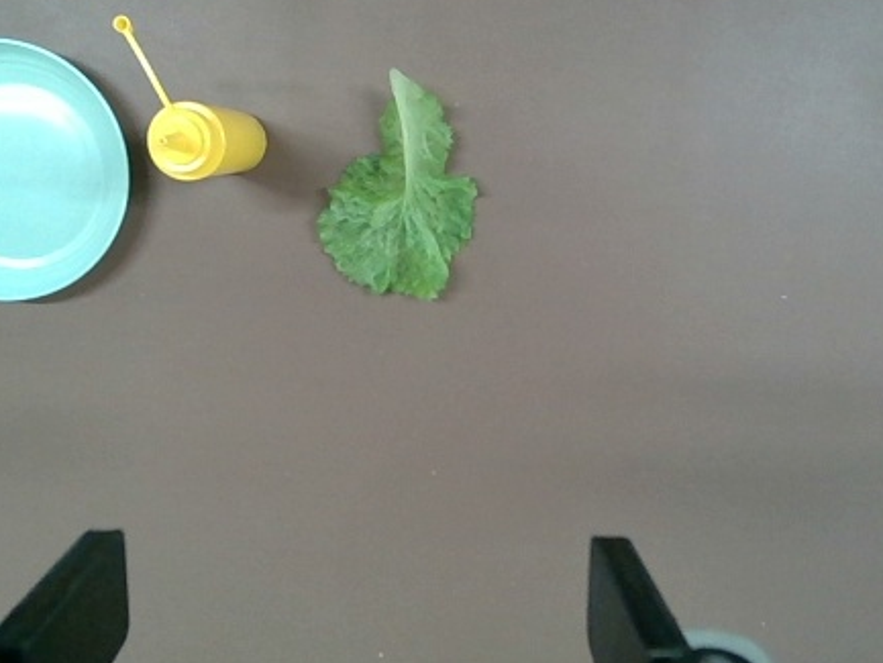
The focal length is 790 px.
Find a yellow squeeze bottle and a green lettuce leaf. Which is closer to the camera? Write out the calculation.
Yellow squeeze bottle: at (211, 141), depth ≈ 46.9 cm
Green lettuce leaf: at (402, 202), depth ≈ 60.2 cm
Depths: 46.9 < 60.2
Closer: yellow squeeze bottle
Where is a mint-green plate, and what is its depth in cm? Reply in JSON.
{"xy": [3, 170], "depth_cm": 61.3}
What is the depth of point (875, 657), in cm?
66.9
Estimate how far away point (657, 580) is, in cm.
66.2
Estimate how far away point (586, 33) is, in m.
0.602
